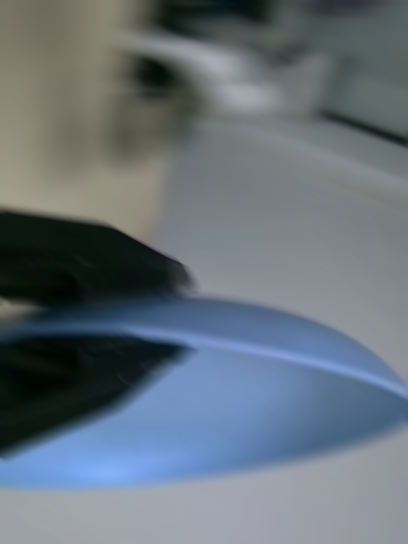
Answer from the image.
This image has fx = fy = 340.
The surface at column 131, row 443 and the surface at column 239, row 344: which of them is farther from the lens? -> the surface at column 131, row 443
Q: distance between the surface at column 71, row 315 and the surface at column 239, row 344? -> about 3.3 cm
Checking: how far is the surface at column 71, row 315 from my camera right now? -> about 6.4 cm
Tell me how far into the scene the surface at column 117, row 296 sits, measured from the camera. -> about 6.1 cm
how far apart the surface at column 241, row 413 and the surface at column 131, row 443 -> about 6.7 cm
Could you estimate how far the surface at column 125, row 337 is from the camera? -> about 6.4 cm
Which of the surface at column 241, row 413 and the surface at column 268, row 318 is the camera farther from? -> the surface at column 241, row 413
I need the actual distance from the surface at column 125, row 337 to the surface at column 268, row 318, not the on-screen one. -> about 3.0 cm
